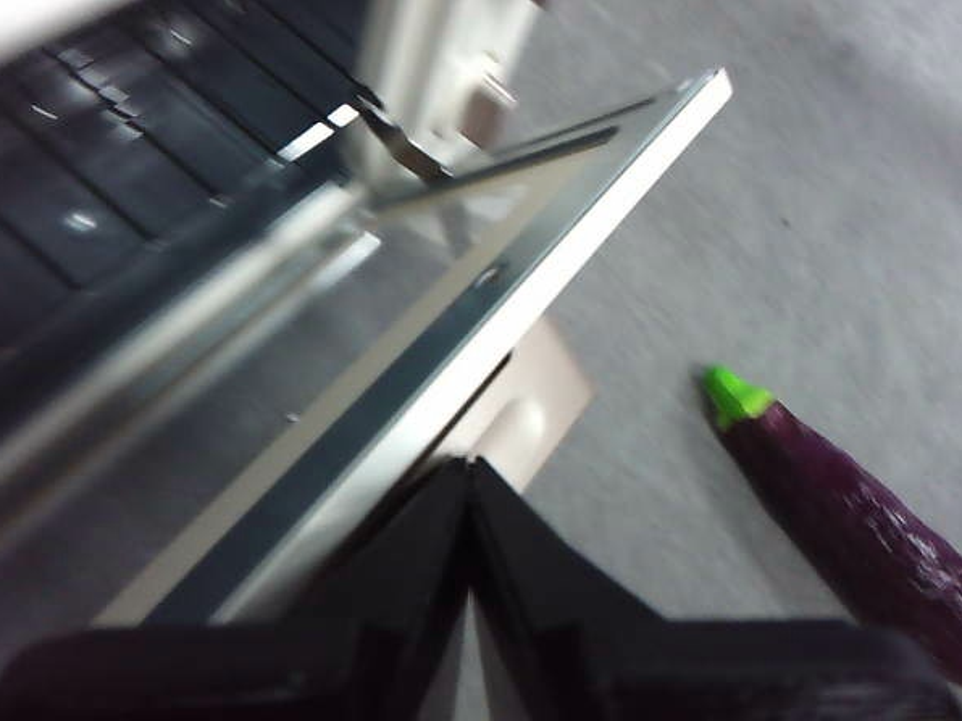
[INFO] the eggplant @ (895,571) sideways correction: right 7 in
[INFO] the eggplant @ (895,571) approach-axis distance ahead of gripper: 6 in
